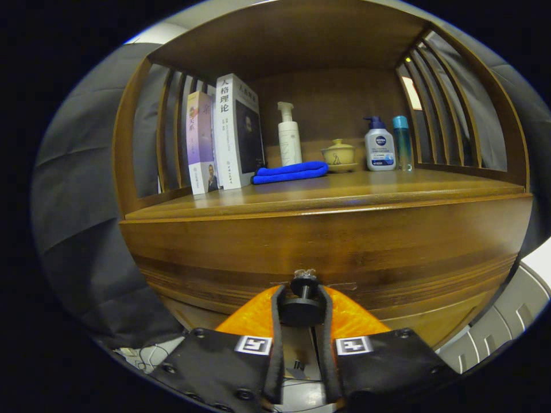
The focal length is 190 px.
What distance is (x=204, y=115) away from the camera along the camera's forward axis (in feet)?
1.04

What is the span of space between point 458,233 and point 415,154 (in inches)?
15.32

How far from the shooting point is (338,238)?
0.13 meters

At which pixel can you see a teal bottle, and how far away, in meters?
(402,140), 0.317 meters

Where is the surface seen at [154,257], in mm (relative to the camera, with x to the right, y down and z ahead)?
(-169, 75, 208)

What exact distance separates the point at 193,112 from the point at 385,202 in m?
0.37

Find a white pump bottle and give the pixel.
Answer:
(289,138)

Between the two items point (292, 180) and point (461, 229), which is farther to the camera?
point (292, 180)

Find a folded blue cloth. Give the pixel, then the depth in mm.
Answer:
[290,171], 332 mm

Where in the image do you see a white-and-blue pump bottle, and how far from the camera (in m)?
[380,146], 0.327 m

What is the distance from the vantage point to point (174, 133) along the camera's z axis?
33.3 cm

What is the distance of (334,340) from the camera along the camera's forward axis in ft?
0.20

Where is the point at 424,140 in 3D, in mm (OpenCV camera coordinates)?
(353, -196, 326)

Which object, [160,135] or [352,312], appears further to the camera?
[160,135]

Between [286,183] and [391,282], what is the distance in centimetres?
21.6

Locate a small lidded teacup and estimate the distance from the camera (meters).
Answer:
(339,155), 0.357 meters

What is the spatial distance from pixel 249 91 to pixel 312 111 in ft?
0.58

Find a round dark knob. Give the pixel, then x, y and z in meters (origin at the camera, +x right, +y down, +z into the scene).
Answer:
(302, 310), at (0.015, 0.081, 0.109)

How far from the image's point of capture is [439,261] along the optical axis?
11.1 centimetres

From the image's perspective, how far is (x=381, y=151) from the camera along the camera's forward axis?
0.33 meters

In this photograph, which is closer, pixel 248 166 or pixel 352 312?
pixel 352 312

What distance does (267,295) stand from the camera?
121 millimetres

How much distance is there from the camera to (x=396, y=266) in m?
0.12
